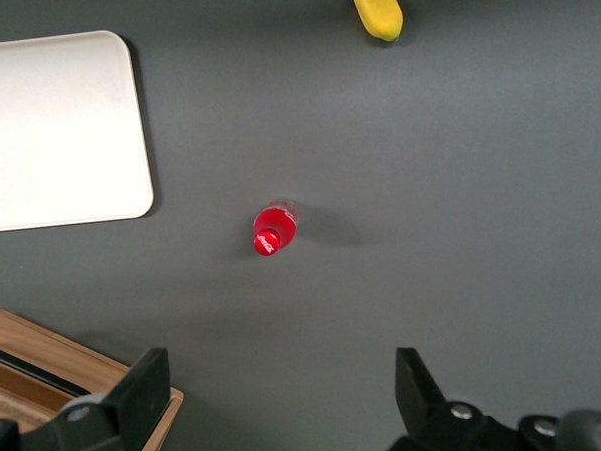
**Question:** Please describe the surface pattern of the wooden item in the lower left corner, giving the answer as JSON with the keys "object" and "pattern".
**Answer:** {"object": "wooden item", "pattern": "wood grain"}

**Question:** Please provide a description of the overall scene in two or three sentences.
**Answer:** A plain grey surface is viewed from above, with a small red bottle lying near the centre. A white tray with rounded corners extends past the left edge, and a yellow, lemon-like object is partly visible at the top. A wooden item occupies the lower left corner, and black gripper parts appear along the bottom.

**Question:** How far is the small red bottle at (x=274, y=228) from me, looking through this camera in millimeters? Return JSON.
**Answer:** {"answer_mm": 432}

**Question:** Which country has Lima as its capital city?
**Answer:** Lima is the capital city of Peru.

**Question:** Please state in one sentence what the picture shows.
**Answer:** The picture shows a grey surface holding a small red bottle, a white tray, a yellow object and part of a wooden item, with black gripper parts at the lower edge.

